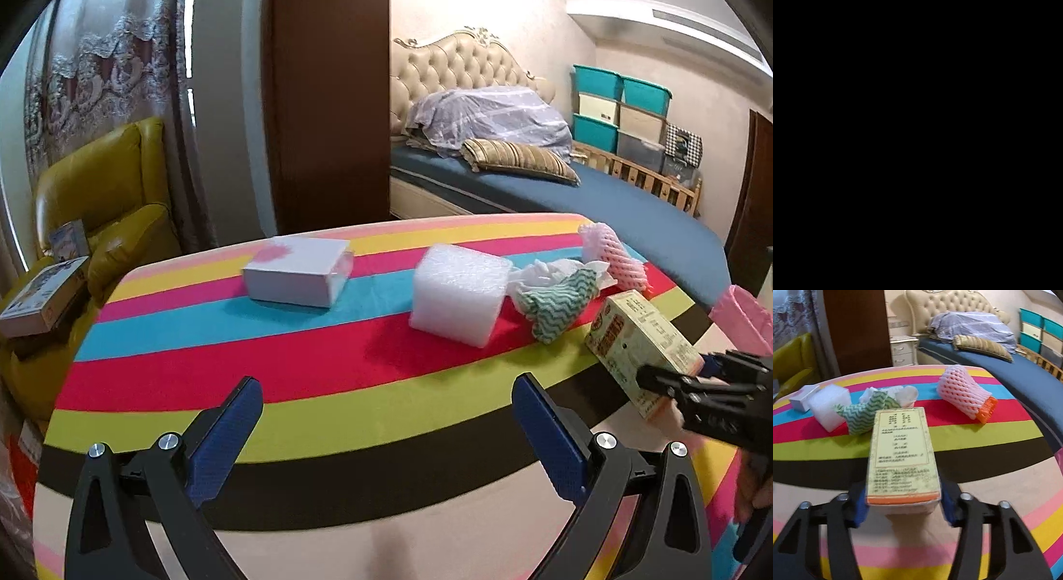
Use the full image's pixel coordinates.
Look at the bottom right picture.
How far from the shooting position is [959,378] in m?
0.20

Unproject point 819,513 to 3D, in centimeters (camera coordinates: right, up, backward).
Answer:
(-5.7, -4.8, -5.6)

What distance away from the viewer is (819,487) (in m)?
0.13

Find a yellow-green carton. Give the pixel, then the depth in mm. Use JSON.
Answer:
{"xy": [901, 455], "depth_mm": 104}

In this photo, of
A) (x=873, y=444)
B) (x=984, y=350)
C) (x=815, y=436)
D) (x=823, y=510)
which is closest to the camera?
(x=823, y=510)

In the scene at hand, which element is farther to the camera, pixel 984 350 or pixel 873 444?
pixel 984 350

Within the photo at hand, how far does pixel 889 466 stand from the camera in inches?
3.85

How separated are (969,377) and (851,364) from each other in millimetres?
574

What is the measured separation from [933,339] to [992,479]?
5.611 ft

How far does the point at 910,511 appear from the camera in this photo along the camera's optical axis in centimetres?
9.9

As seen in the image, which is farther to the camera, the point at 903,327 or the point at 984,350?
the point at 903,327

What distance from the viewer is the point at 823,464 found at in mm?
153

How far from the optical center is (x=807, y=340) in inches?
31.70

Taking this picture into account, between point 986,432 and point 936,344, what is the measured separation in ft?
4.58

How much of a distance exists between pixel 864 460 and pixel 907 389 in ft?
0.34

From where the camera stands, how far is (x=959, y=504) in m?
0.07

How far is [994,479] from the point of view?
5.56 inches

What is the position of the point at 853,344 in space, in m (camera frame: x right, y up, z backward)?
(-0.283, 0.420, -0.476)
